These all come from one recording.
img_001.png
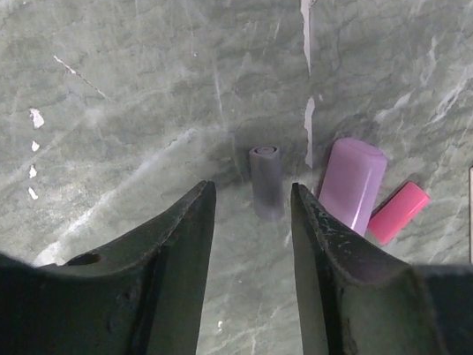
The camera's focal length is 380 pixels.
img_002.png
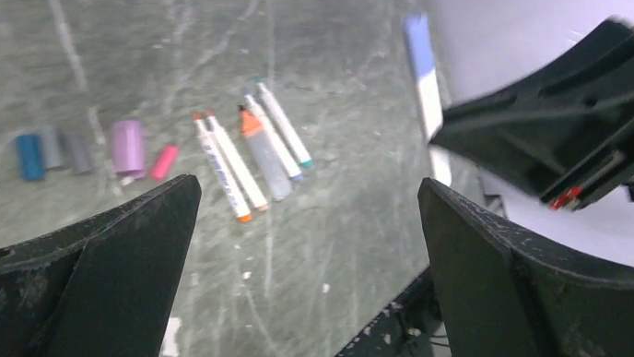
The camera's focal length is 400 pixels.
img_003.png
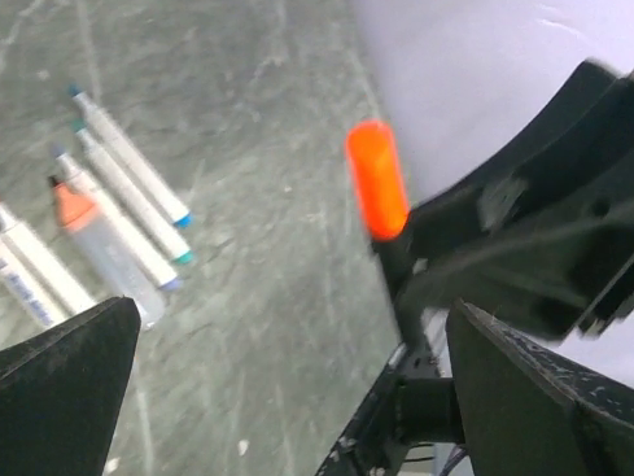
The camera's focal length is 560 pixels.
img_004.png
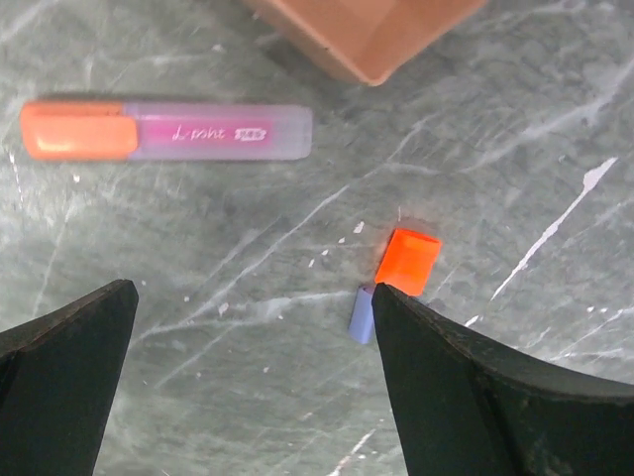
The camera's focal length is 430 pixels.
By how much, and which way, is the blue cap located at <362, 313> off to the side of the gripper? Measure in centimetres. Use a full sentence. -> Measured sideways from the fingers, the position of the blue cap located at <362, 313> is 5.6 centimetres to the right.
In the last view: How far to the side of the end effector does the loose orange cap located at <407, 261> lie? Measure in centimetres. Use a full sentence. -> To line the gripper up with the loose orange cap located at <407, 261>, it needs to move 7.6 centimetres to the right.
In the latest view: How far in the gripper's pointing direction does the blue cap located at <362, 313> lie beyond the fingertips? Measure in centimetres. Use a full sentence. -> The approach-axis offset between the TCP and the blue cap located at <362, 313> is 3.8 centimetres.
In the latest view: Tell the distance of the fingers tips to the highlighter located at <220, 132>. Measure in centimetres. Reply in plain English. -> Distance from the fingertips to the highlighter located at <220, 132>: 7.0 centimetres.
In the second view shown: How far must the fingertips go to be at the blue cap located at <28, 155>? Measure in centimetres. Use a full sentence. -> From the end effector fingertips to the blue cap located at <28, 155> it is 23.0 centimetres.
